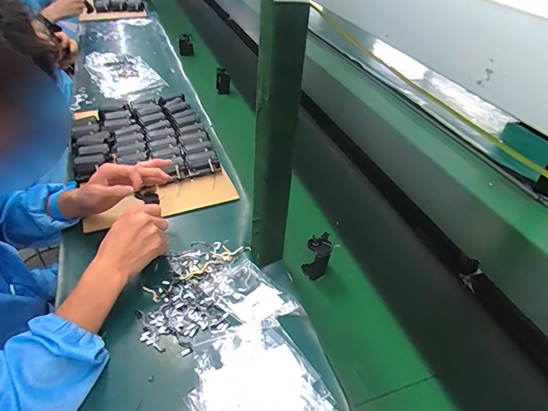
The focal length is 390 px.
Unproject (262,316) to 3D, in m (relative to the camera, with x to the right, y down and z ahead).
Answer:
(-0.018, 0.166, 0.573)

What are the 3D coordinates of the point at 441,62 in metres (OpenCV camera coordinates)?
(0.119, -0.102, 0.273)

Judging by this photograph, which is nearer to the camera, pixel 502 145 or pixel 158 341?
pixel 158 341

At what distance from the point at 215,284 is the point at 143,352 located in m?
0.14

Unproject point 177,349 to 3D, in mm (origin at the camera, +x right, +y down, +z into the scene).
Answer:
(-134, 201, 537)

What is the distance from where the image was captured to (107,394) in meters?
0.49

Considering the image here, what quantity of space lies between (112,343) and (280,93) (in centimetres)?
41.0

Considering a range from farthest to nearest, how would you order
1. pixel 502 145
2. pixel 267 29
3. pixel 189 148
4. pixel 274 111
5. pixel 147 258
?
pixel 502 145
pixel 189 148
pixel 147 258
pixel 274 111
pixel 267 29

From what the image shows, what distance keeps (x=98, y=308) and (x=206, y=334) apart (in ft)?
0.50

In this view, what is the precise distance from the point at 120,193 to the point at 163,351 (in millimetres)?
272

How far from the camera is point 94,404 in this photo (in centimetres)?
48.0

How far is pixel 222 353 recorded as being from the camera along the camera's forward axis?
519mm

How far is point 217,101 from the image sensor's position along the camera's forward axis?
3.889 ft

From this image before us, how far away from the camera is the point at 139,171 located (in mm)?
662

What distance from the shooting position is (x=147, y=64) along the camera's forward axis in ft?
4.12

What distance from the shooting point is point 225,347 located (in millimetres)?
528

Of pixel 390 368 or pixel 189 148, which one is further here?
pixel 189 148

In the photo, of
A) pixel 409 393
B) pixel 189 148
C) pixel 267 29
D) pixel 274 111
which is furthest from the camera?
pixel 189 148

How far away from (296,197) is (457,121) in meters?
0.71

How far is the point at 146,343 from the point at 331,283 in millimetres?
304

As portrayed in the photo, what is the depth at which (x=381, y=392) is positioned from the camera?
51.6 cm

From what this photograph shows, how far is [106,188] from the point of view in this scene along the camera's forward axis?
25.08 inches

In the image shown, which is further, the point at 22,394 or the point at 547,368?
the point at 547,368
